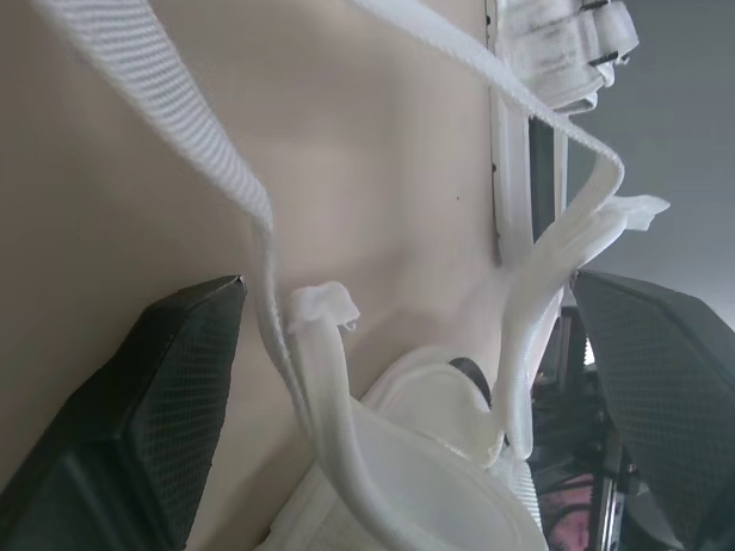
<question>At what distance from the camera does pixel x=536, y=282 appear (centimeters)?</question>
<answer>10.6 centimeters</answer>
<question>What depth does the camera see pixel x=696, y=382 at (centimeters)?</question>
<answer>6.3 centimeters</answer>
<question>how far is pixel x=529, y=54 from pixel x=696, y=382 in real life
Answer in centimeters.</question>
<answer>27.7 centimeters</answer>
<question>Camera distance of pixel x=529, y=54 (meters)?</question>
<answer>0.288 meters</answer>
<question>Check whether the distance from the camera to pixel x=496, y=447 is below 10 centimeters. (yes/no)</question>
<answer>no</answer>
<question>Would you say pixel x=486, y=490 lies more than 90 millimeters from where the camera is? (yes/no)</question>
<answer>yes</answer>
